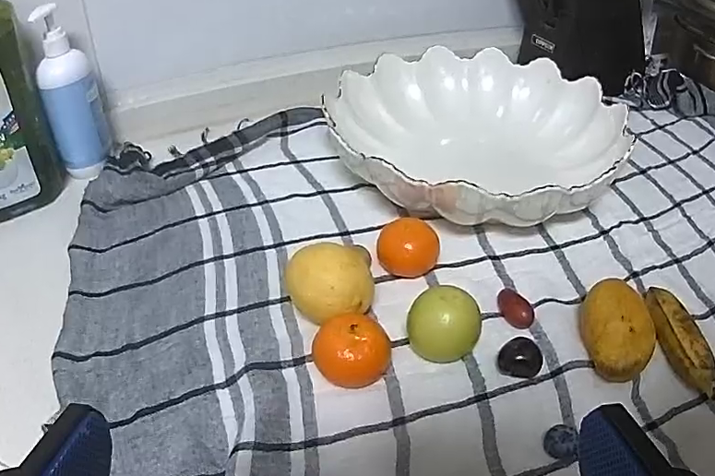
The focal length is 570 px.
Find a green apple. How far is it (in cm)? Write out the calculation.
Location: (445, 321)
Edge pixels: (444, 286), (444, 362)
Apparent size = 362 - 286 = 76 px
True size ~ 4.8 cm
Depth = focal length * true size / apparent size = 570 * 4.8 / 76 = 36.0 cm
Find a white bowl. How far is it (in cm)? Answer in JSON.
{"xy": [481, 137], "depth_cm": 56.8}
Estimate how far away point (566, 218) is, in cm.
46.7
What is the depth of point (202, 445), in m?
0.313
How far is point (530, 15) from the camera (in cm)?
63.0
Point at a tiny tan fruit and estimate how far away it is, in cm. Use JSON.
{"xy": [681, 338], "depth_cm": 32.6}
